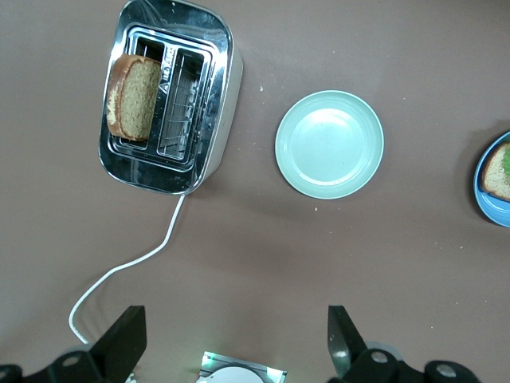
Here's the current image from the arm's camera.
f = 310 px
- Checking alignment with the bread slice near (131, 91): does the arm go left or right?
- Left
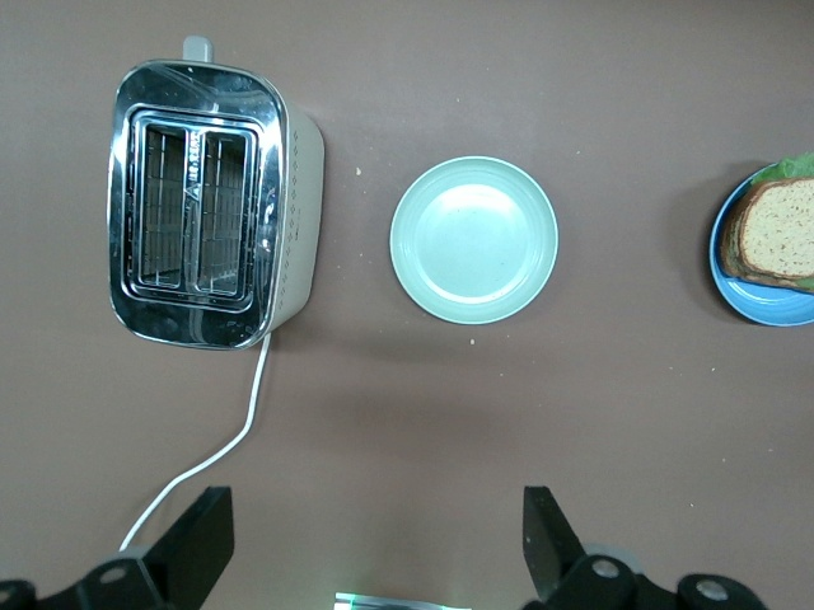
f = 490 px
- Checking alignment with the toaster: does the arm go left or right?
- Left
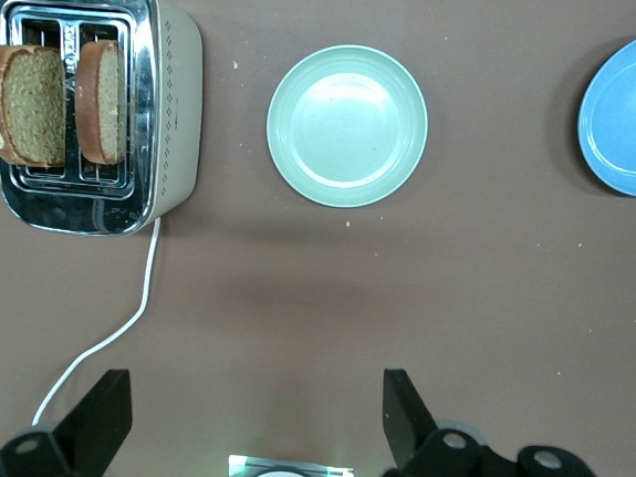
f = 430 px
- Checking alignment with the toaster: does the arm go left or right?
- Left
